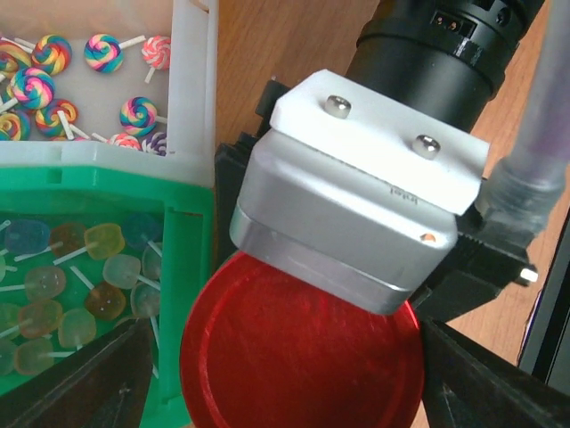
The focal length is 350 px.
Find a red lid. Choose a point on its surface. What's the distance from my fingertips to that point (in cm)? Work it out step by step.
Where the fingertips would meet: pixel (284, 341), depth ≈ 9.5 cm
Red lid: pixel (278, 354), depth ≈ 9.0 cm
Ahead = object depth − fingertip depth = 9.0 − 9.5 = -0.5 cm
Right of the fingertips ≈ -0.2 cm
Down from the fingertips ≈ 0.1 cm
Total distance = √(ahead² + right² + down²) = √((-0.5)² + (-0.2)² + 0.1²) = 0.5 cm
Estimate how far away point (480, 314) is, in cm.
21.0
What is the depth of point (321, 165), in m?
0.064
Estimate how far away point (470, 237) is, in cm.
6.6
